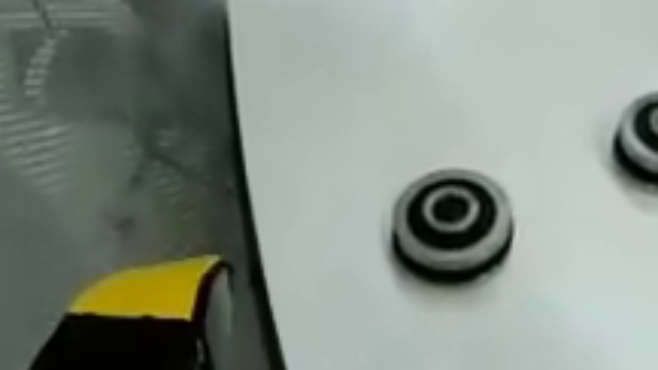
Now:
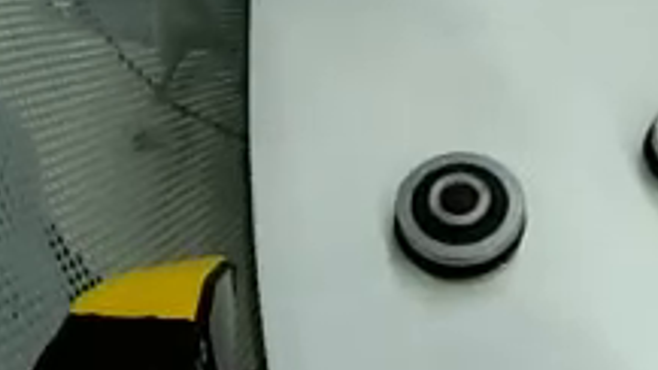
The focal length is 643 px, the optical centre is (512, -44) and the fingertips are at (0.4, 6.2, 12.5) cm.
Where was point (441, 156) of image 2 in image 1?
[430, 173]
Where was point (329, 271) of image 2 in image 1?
[333, 285]
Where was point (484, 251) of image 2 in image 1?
[477, 255]
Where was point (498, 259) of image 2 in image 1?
[491, 261]
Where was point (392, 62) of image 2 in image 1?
[371, 96]
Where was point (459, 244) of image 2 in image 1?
[453, 249]
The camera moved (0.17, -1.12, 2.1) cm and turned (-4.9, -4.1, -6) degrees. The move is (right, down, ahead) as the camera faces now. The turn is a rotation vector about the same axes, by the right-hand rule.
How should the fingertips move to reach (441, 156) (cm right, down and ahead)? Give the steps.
Same point in image 1: (430, 173)
Lens distortion: small
Corrected for the turn = (430, 173) rotated by (4.9, 4.1, 6) degrees = (459, 105)
Parallax in y = 105 - 156 = -51 px
Pixels from centre = 105 - (-44) = 149 px
Depth = (focal length * move down - pixels from centre * move ahead) / parallax = (643 * (-1.12) - 149 * 2.1) / (-51) = (-720.16 - 312.9) / (-51) = -1033.06 / (-51) = 20.3 cm
Right of the camera ≈ -2.3 cm
Down from the camera ≈ 6.5 cm
Offset = (right, down, depth) - fingertips = (-2.3, 6.5, 20.3) - (0.4, 6.2, 12.5) = (-2.7, 0.3, 7.8) cm
Is that point where the fingertips would close? no
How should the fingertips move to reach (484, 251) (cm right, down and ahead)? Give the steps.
Same point in image 1: (477, 255)
Lens distortion: large, but it mostly cancels out here
Corrected for the turn = (477, 255) rotated by (4.9, 4.1, 6) degrees = (496, 187)
Parallax in y = 187 - 251 = -64 px
Pixels from centre = 187 - (-44) = 231 px
Depth = (focal length * move down - pixels from centre * move ahead) / parallax = (643 * (-1.12) - 231 * 2.1) / (-64) = (-720.16 - 485.1) / (-64) = -1205.26 / (-64) = 18.8 cm
Right of the camera ≈ -0.9 cm
Down from the camera ≈ 9.3 cm
Offset = (right, down, depth) - fingertips = (-0.9, 9.3, 18.8) - (0.4, 6.2, 12.5) = (-1.3, 3.1, 6.3) cm
Is that point where the fingertips would close? no
